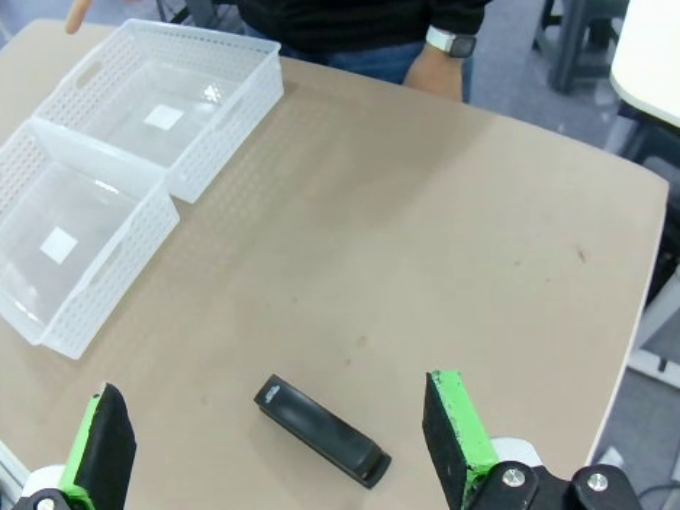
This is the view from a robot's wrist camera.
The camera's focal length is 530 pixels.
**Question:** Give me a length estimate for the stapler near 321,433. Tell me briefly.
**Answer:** Taking its longest dimension, the stapler near 321,433 measures about 119 mm.

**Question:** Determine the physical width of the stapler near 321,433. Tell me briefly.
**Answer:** For the stapler near 321,433, the width is 32 mm.

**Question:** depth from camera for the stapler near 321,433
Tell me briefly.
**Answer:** From the lens, the stapler near 321,433 is about 389 mm away.

